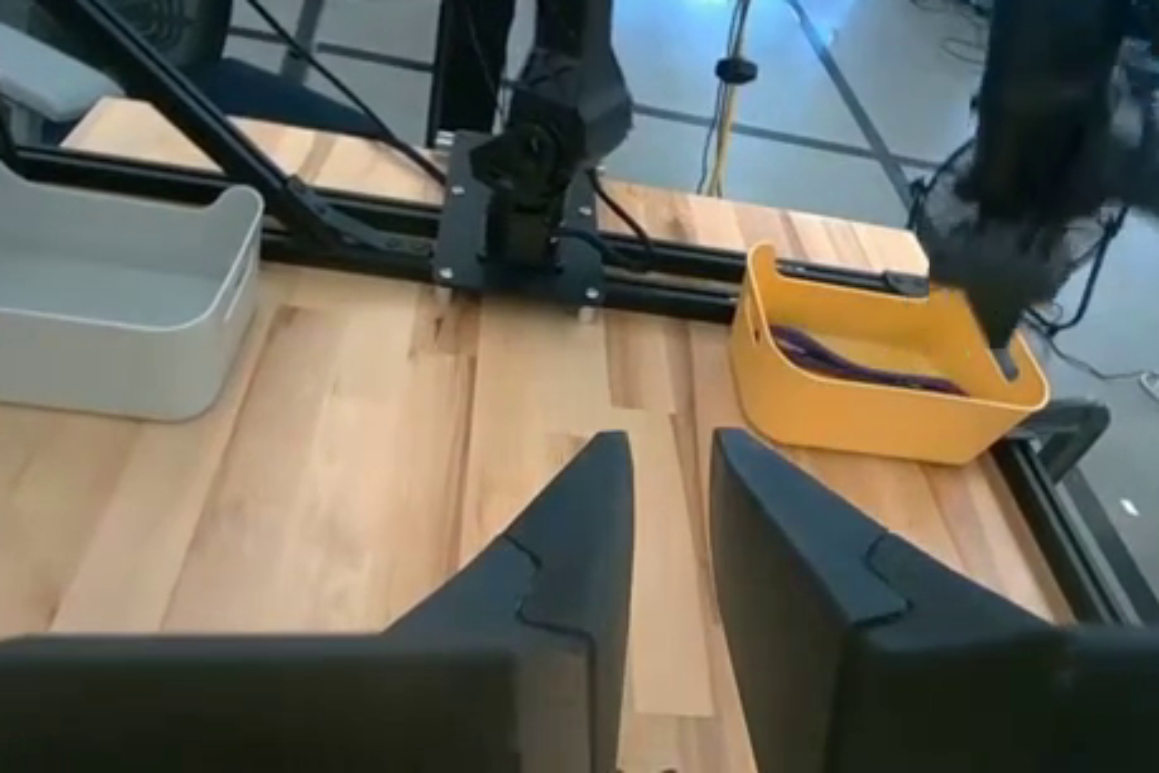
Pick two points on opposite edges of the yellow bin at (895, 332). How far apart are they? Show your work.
Real size ≈ 20.8 cm
Edges: (734, 333), (1035, 408)
Apparent size = √((1035 − 734)² + (408 − 333)²) = 310 px
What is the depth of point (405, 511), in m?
0.46
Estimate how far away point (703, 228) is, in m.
0.73
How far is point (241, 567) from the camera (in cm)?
41.1
